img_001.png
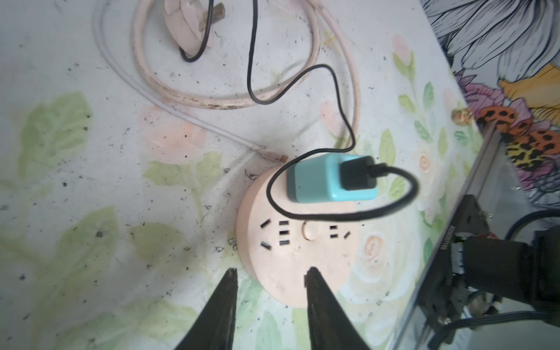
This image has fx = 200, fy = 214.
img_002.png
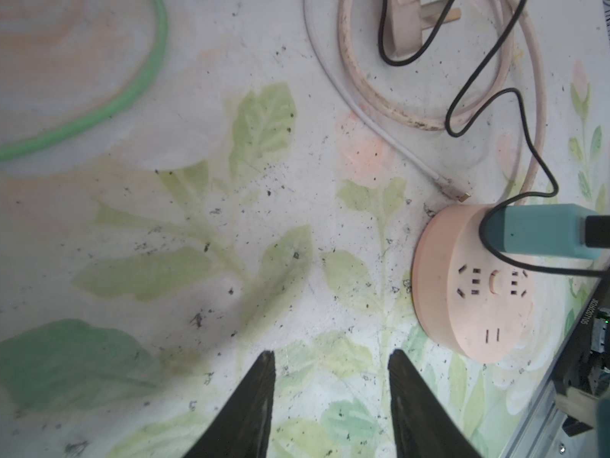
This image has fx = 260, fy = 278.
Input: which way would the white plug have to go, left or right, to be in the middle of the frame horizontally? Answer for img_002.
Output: left
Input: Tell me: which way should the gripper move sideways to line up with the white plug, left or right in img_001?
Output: left
